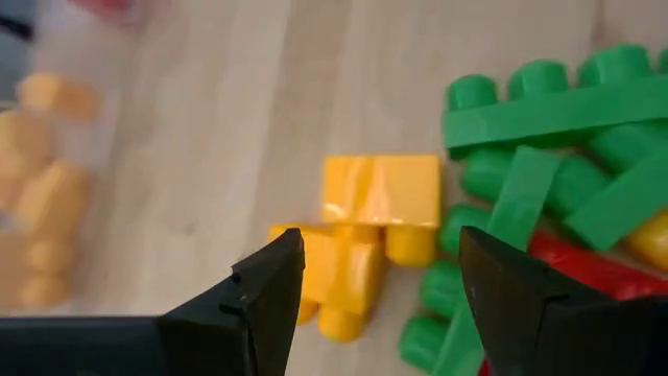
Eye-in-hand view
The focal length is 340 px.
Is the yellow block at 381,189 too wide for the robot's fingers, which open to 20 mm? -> Yep.
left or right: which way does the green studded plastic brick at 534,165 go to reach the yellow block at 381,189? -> Left.
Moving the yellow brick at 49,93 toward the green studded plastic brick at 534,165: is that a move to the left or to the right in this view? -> Right.
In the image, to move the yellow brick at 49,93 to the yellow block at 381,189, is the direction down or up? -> Down.
